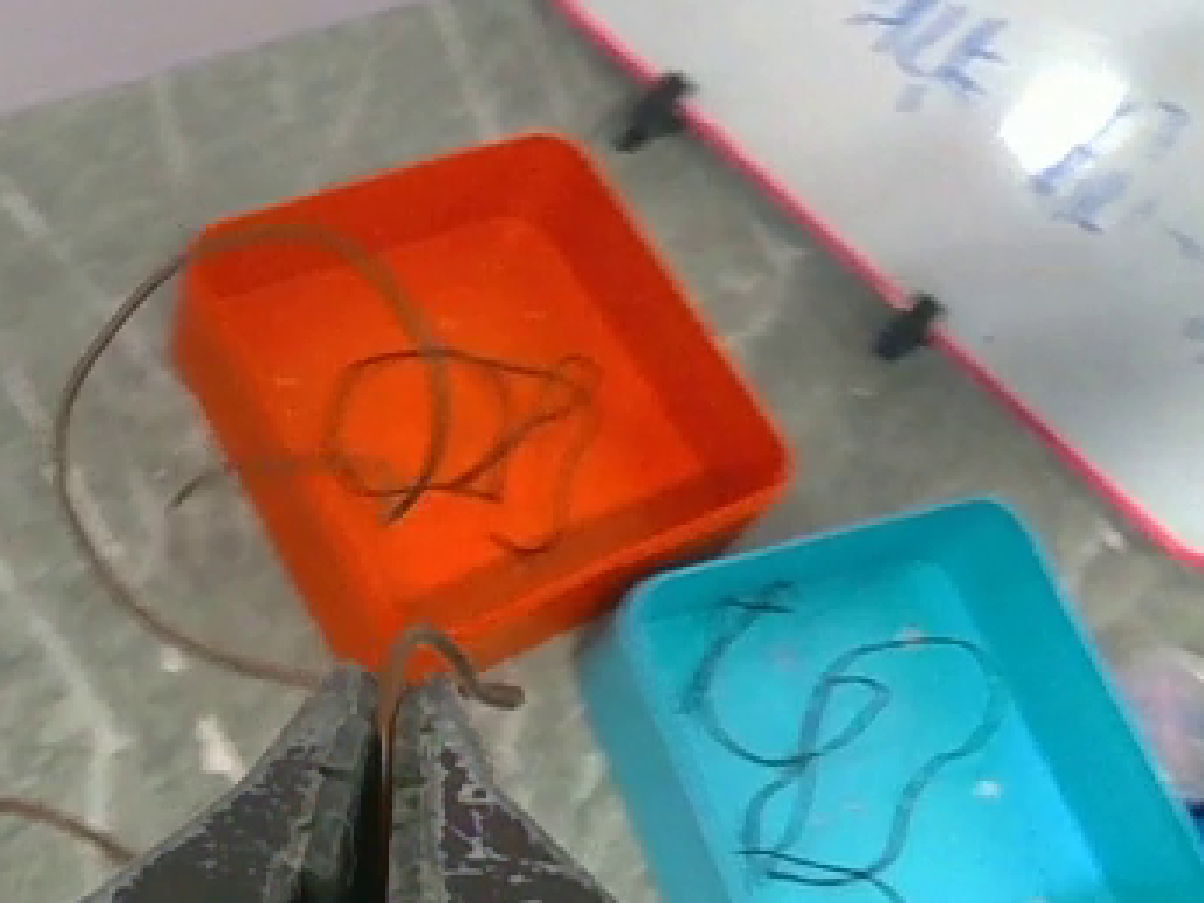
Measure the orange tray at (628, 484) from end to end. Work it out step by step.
Real size ≈ 19.7 cm
Opposite edges: (361, 183), (592, 614)
Apparent size = √((592 - 361)² + (614 - 183)²) = 489 px
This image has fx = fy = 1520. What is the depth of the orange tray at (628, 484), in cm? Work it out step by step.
Depth = focal length × real size / apparent size = 1520 × 19.7 / 489 = 61.2 cm
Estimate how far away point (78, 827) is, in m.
0.50
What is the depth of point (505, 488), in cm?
60.7
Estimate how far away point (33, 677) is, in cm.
52.4
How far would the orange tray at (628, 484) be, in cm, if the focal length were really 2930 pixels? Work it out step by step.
Depth = focal length × real size / apparent size = 2930 × 19.7 / 489 = 118.0 cm
